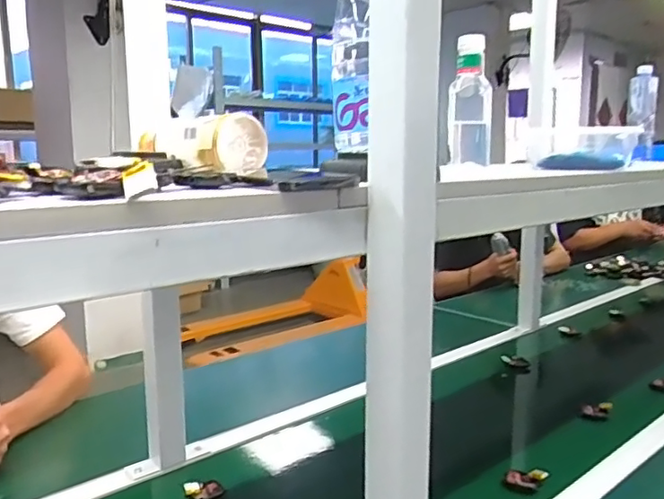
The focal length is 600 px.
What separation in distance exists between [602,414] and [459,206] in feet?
3.030

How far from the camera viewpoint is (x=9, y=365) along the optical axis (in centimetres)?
110.4

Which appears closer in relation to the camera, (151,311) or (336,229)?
(336,229)

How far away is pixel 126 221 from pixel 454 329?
1.307m

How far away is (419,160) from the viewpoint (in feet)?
1.505

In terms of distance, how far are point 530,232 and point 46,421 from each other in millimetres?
1041

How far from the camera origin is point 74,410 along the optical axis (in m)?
1.047

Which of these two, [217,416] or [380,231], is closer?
[380,231]

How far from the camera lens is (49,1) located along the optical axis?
239.6 cm

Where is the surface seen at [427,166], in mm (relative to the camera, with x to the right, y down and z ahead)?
(74, -64, 465)

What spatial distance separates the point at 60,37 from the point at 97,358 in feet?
4.416

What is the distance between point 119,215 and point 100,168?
0.182 ft

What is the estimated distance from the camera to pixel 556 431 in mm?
1401

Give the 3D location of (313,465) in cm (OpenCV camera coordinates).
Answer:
(-3.4, 40.3, 112.1)

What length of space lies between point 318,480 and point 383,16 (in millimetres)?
899

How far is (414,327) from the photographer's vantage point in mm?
480

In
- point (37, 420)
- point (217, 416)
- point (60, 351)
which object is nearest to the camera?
point (37, 420)

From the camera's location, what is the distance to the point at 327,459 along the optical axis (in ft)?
3.620

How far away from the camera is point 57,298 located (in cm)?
34.2

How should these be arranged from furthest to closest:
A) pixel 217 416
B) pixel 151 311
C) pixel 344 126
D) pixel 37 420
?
pixel 217 416 → pixel 37 420 → pixel 151 311 → pixel 344 126

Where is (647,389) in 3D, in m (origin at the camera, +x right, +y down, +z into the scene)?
(0.572, 0.255, 1.089)

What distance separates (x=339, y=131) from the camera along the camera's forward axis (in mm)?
607

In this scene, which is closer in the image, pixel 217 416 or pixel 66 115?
pixel 217 416
